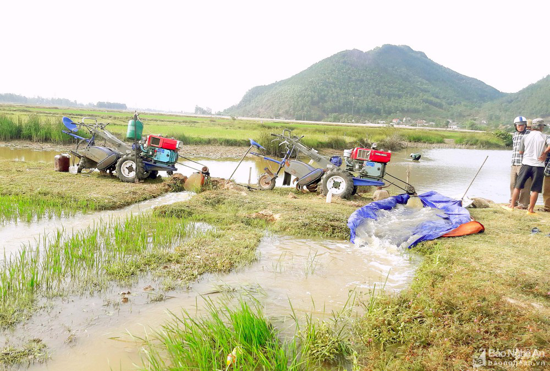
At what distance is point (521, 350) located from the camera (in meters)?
2.45

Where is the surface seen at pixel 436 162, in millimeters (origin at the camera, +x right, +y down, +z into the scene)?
(9796, -1414, 20625)

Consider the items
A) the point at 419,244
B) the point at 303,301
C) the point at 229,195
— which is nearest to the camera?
the point at 303,301

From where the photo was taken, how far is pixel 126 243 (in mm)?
5070

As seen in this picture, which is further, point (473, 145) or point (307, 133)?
point (473, 145)

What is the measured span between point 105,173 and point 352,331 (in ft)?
31.1

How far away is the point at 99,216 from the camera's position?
21.8ft

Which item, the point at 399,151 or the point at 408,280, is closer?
the point at 408,280

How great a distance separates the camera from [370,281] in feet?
14.3

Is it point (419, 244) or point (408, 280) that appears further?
point (419, 244)

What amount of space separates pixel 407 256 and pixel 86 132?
1700 cm

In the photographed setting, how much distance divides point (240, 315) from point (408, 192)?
7088 millimetres

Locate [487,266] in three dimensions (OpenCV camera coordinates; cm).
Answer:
(258, 98, 415)

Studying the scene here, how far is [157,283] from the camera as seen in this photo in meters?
4.07

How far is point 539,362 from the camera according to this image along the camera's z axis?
2350 millimetres

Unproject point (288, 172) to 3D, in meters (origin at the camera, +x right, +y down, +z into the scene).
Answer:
(0.39, -0.37, 9.81)

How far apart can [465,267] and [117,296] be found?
13.3 feet

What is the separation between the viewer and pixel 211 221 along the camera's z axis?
6656 millimetres

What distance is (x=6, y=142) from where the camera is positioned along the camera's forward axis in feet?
57.5

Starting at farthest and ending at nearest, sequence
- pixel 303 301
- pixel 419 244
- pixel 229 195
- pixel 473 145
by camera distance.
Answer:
pixel 473 145, pixel 229 195, pixel 419 244, pixel 303 301

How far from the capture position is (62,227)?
5453 millimetres

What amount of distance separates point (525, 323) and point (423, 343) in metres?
0.82

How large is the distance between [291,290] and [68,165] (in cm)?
911
